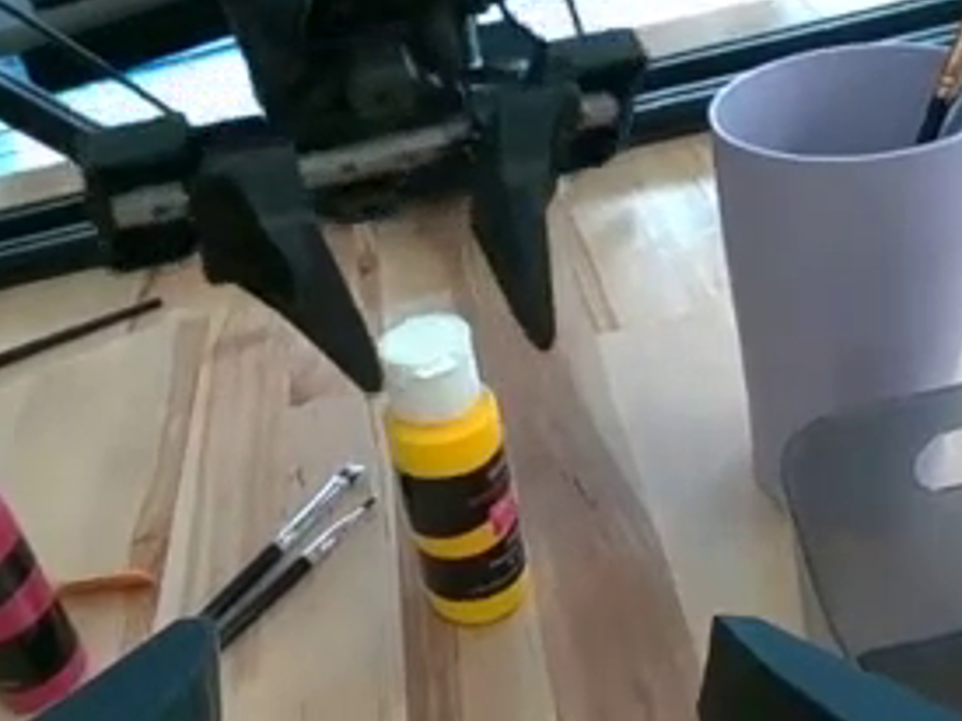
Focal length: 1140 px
1. From the camera's view, the space between the yellow-labelled bottle at <446, 425> and the pale purple cup lies on which side of the yellow-labelled bottle at <446, 425>, right or left?
right
2. If this photo were flipped left-to-right, on which side would the pale purple cup appear, right or left?
left
